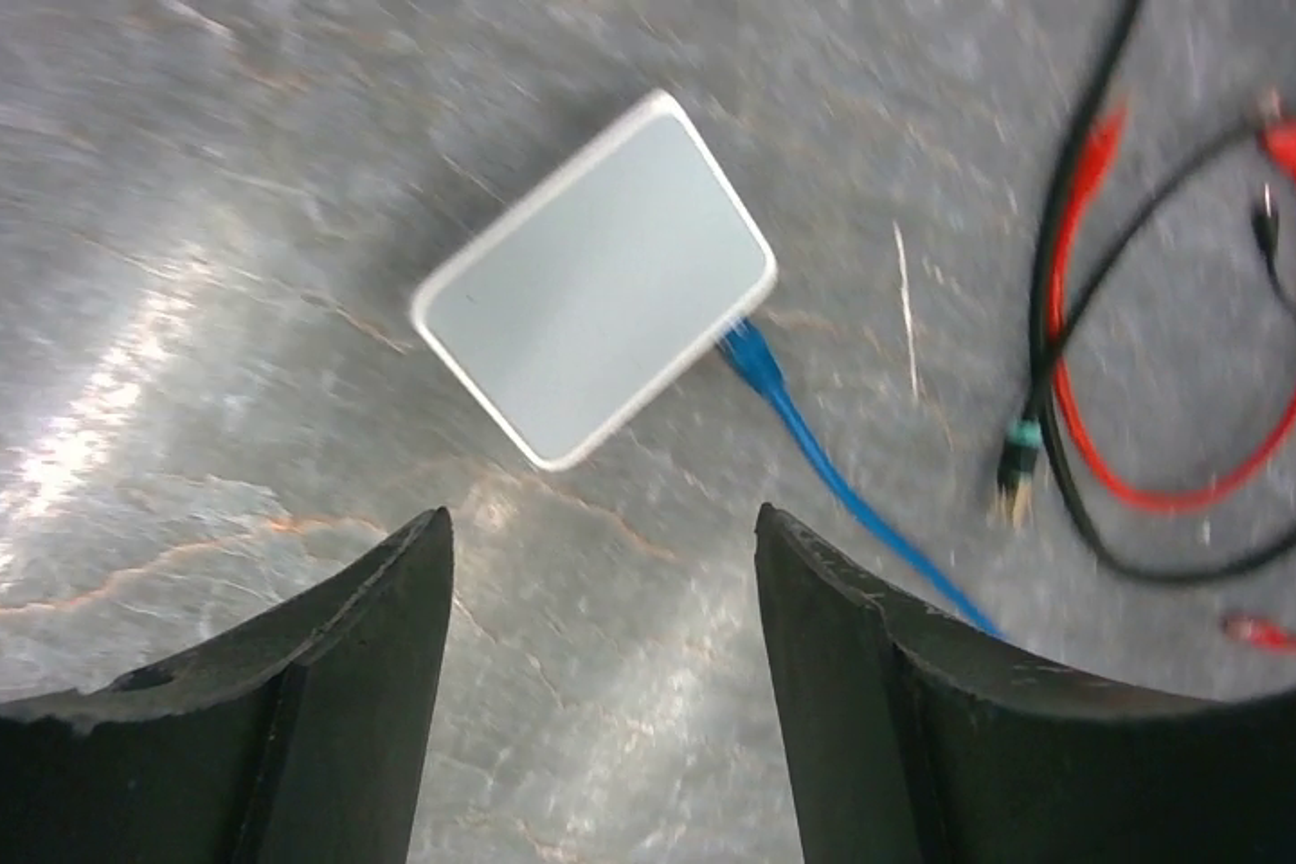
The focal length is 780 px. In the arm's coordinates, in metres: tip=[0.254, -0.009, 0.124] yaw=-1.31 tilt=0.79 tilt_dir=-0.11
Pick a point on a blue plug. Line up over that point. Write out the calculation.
Blue plug: pixel (751, 355)
Where the gripper would land: (485, 439)
Offset right in the picture ≈ 0.089 m
Offset up in the picture ≈ 0.026 m
Picture right, in the arm's axes = (cos(yaw), sin(yaw)) = (cos(-1.31), sin(-1.31)) = (0.258, -0.966)
Picture up, in the arm's axes = (-sin(yaw), cos(yaw)) = (0.966, 0.258)
Move = offset right × picture right + offset up × picture up = 0.089 × (0.258, -0.966) + 0.026 × (0.966, 0.258) = (0.048, -0.079) m
New position = tip + move = (0.254, -0.009) + (0.048, -0.079) = (0.302, -0.088) m
Length of the move = √(0.048² + (-0.079)²) = 0.092 m
Lined up already (within 0.02 m)? 0.092 ≥ 0.02, so no
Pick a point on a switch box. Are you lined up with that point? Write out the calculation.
Switch box: pixel (596, 278)
Where the gripper would land: (485, 439)
Offset right in the picture ≈ 0.029 m
Offset up in the picture ≈ 0.051 m
Picture right, in the arm's axes = (cos(yaw), sin(yaw)) = (cos(-1.31), sin(-1.31)) = (0.258, -0.966)
Picture up, in the arm's axes = (-sin(yaw), cos(yaw)) = (0.966, 0.258)
Move = offset right × picture right + offset up × picture up = 0.029 × (0.258, -0.966) + 0.051 × (0.966, 0.258) = (0.057, -0.015) m
New position = tip + move = (0.254, -0.009) + (0.057, -0.015) = (0.311, -0.024) m
Length of the move = √(0.057² + (-0.015)²) = 0.059 m
Lined up (within 0.02 m)? 0.059 ≥ 0.02, so no
